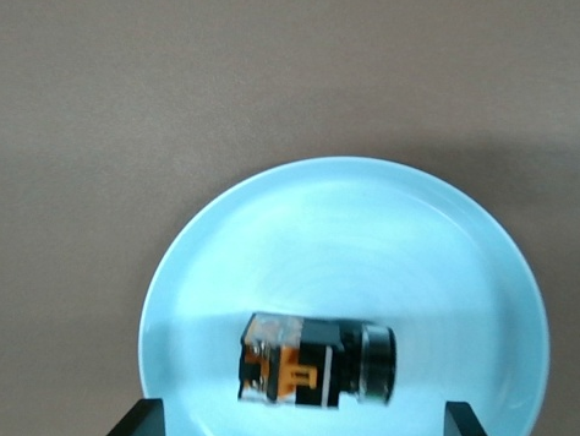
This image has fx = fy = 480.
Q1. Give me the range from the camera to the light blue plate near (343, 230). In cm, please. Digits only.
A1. 21.4

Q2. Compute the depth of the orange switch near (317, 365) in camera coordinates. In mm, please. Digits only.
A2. 194

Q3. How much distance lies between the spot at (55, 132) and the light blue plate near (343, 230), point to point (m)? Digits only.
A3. 0.138

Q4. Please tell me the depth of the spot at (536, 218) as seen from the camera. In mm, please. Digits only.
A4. 212

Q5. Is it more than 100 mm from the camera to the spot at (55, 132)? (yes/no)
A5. yes

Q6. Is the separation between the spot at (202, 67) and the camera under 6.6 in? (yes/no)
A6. no

